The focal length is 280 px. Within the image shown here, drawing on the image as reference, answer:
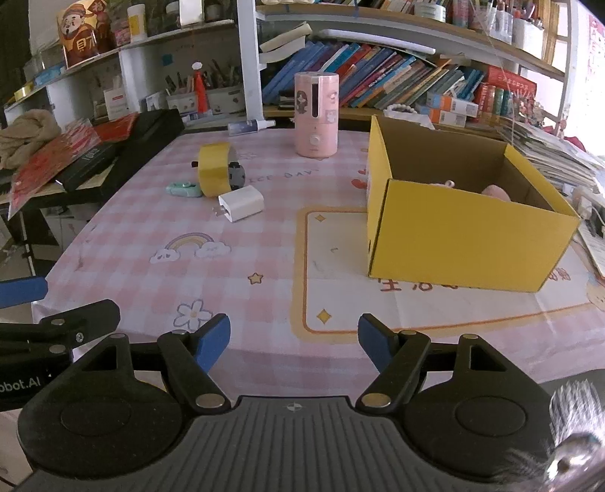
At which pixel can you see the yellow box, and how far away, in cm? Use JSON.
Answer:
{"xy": [469, 234], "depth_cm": 23.0}

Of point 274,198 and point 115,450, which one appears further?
point 274,198

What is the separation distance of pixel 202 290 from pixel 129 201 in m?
0.275

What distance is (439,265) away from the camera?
0.861 feet

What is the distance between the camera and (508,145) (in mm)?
331

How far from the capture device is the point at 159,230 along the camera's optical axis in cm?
36.8

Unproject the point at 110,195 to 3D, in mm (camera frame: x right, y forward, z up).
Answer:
(-374, 490, 116)

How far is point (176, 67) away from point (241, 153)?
61.2cm

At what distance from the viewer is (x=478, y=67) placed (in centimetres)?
57.7

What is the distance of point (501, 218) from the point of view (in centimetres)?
21.0

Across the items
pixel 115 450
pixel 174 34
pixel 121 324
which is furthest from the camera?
pixel 174 34

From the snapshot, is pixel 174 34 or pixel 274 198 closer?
pixel 274 198

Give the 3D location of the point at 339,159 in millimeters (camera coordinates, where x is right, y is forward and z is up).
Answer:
(92, 516, 175)

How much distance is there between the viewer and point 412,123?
1.181ft

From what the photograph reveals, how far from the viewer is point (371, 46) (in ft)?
1.892

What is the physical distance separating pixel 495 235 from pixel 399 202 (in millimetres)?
110

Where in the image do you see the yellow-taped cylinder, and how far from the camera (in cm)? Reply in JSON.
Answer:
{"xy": [216, 175], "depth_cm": 36.6}

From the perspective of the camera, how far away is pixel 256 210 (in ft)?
1.251

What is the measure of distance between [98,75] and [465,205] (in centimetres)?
131.9
